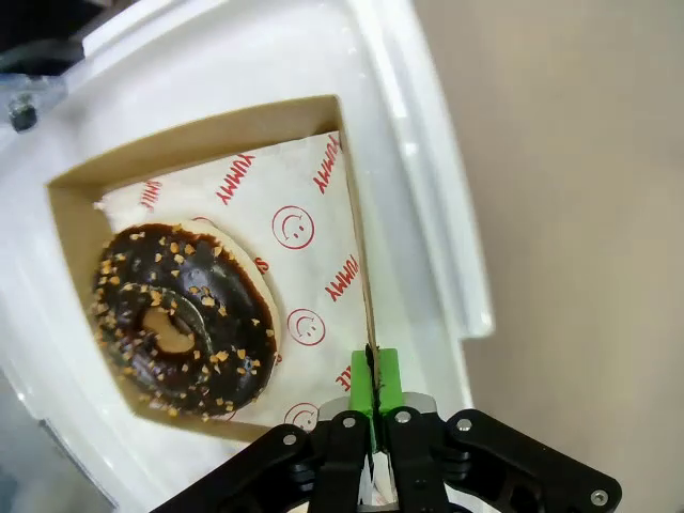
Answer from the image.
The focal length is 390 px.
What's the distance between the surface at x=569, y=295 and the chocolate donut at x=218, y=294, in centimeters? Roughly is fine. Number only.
19
